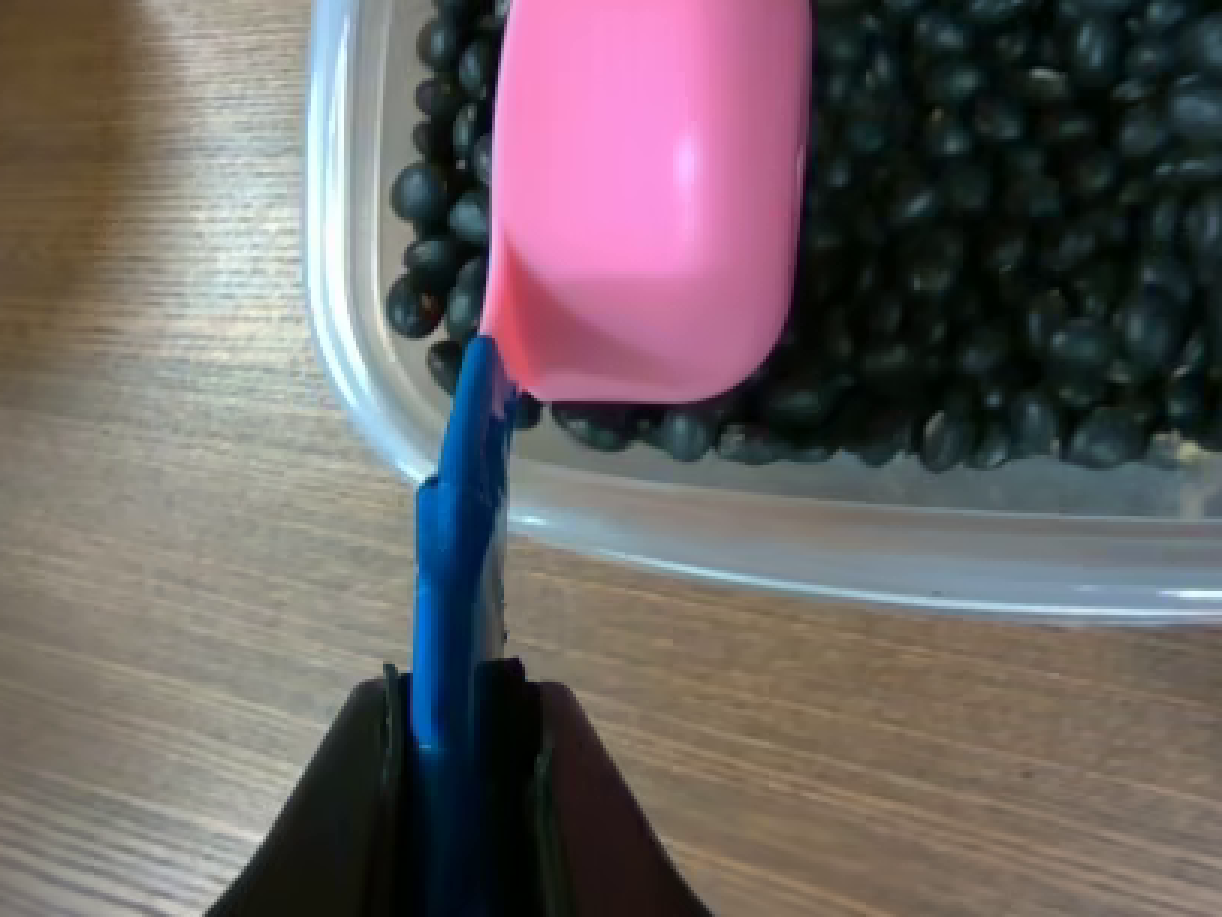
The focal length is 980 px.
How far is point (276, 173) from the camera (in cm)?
24.0
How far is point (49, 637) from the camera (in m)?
0.271
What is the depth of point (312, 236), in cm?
14.9
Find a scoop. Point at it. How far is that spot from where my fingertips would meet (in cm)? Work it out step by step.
Where the fingertips would meet: at (467, 731), depth: about 9.5 cm
Scoop: at (650, 113), depth: about 12.4 cm
Forward = object depth - fingertip depth = 12.4 - 9.5 = 2.9 cm
Right of the fingertips: about 2.3 cm
Down from the fingertips: about -6.8 cm
Distance = sqrt(forward^2 + right^2 + down^2) = sqrt(2.9^2 + 2.3^2 + (-6.8)^2) = 7.7 cm
